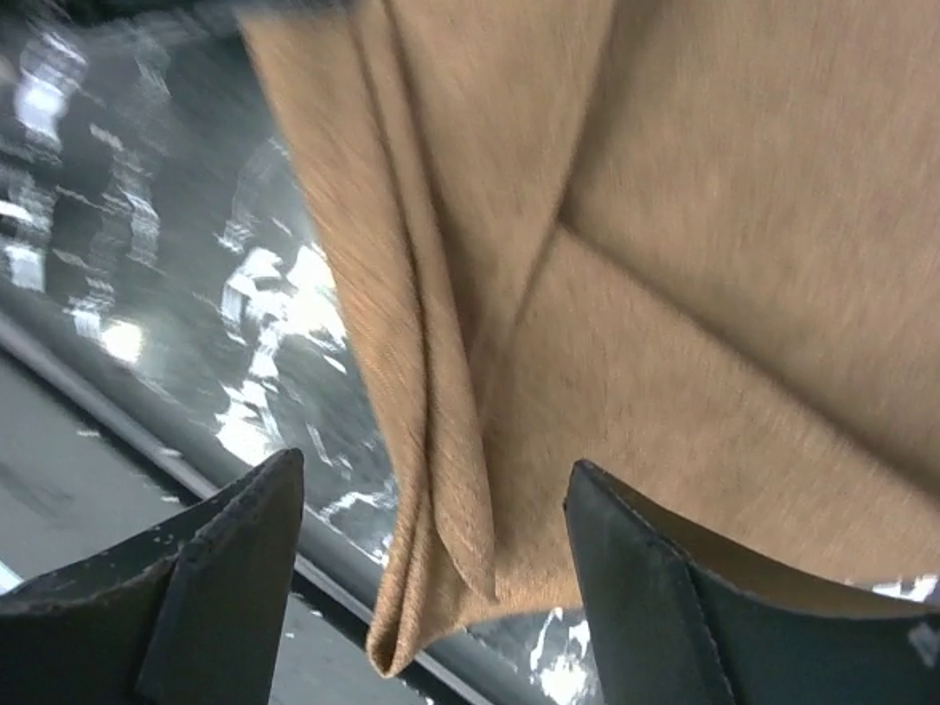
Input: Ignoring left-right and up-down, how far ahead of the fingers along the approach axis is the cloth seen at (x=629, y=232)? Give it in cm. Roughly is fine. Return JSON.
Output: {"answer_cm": 8}
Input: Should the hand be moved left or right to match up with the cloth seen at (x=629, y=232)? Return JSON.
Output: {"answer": "right"}
